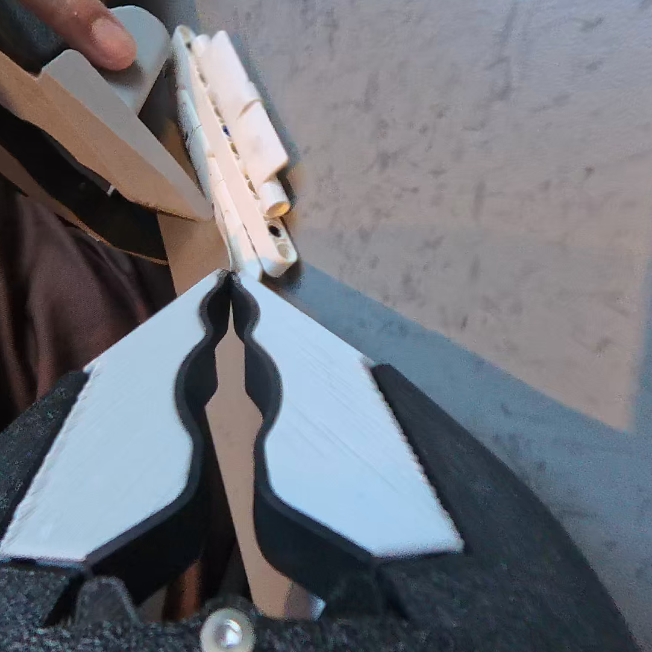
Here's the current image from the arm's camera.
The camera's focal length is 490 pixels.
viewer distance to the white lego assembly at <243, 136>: 14.8 centimetres
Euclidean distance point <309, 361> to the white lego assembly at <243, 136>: 8.5 centimetres
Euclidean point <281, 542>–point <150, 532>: 2.0 centimetres
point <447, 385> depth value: 11.6 centimetres
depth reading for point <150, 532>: 6.3 centimetres
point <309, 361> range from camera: 10.0 centimetres
